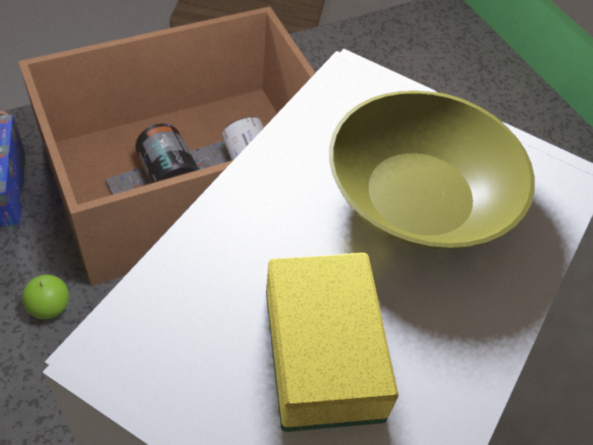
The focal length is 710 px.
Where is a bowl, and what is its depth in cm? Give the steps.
Position in the image: (431, 170)
Edge pixels: (328, 144), (533, 195)
Size in pixels = √((533 - 328)² + (195 - 144)²) = 211 px
Actual size ≈ 13.0 cm
Depth = focal length · actual size / size in pixels = 710 · 13.0 / 211 = 43.7 cm
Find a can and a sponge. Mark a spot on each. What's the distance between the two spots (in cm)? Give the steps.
Can: pixel (164, 153), depth ≈ 104.2 cm
Sponge: pixel (328, 343), depth ≈ 36.5 cm
Offset in the image plane ≈ 26.7 cm
Depth offset = 104.2 - 36.5 = 67.7 cm
Distance = √(offset in the image plane² + depth offset²) = √(26.7² + 67.7²) = 72.8 cm
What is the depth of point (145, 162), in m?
1.060
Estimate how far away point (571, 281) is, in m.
0.587
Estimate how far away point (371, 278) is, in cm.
39.1
